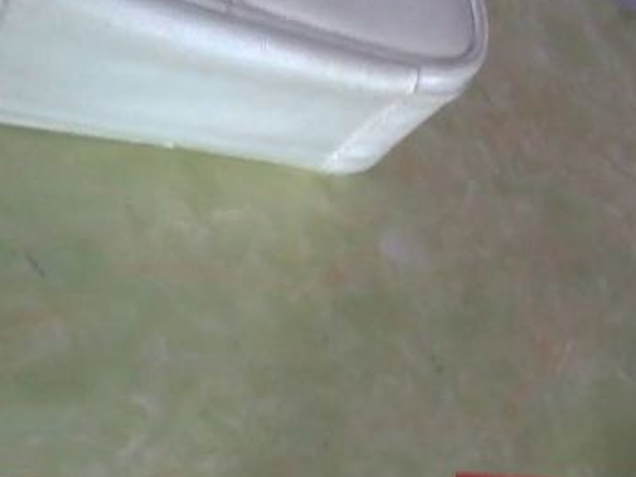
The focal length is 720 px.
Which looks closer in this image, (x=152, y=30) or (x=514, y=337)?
(x=152, y=30)

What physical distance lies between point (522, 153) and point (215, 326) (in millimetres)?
260

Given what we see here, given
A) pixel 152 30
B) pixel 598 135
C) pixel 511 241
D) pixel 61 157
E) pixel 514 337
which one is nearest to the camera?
pixel 152 30

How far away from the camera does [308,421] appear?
31.1 centimetres

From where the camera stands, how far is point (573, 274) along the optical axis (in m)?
0.449

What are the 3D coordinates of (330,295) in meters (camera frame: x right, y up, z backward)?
(0.007, -0.027, -0.344)

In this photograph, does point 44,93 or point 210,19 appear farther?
point 44,93

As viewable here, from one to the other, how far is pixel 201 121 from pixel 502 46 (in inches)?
11.24

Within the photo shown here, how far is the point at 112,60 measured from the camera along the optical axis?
267 mm

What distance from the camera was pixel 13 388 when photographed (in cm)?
25.9

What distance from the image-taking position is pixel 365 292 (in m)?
0.356

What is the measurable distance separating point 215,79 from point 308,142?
0.220 feet

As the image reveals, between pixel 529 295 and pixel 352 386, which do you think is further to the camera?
pixel 529 295

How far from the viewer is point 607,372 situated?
1.407ft

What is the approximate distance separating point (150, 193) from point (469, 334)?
0.180 metres

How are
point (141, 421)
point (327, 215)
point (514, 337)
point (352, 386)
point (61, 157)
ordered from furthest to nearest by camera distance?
1. point (514, 337)
2. point (327, 215)
3. point (352, 386)
4. point (61, 157)
5. point (141, 421)

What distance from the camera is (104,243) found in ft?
0.974

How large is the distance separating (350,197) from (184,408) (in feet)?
0.470

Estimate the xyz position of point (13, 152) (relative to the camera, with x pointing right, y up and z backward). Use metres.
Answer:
(-0.117, 0.033, -0.293)

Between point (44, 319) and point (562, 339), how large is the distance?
28.8 centimetres

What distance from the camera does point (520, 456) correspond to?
364mm

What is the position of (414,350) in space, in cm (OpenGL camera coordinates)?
(4.9, -5.6, -35.7)

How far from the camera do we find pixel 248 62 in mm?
276
